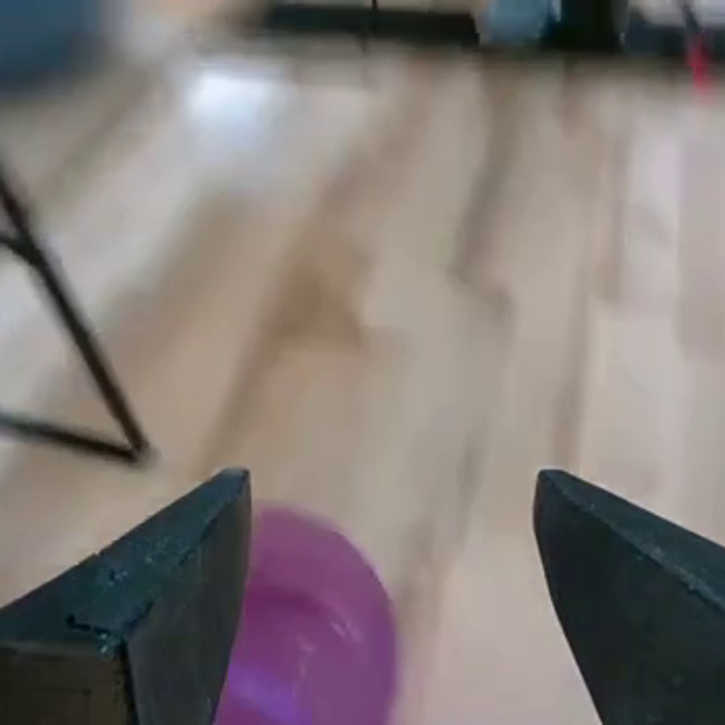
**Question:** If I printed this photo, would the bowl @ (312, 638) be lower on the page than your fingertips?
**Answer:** Yes

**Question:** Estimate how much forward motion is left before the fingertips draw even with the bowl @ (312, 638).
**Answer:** Approximately 12.8 cm

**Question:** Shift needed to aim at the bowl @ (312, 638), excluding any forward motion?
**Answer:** 1.9 cm left, 13.9 cm down

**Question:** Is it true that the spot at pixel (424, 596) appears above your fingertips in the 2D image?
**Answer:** No

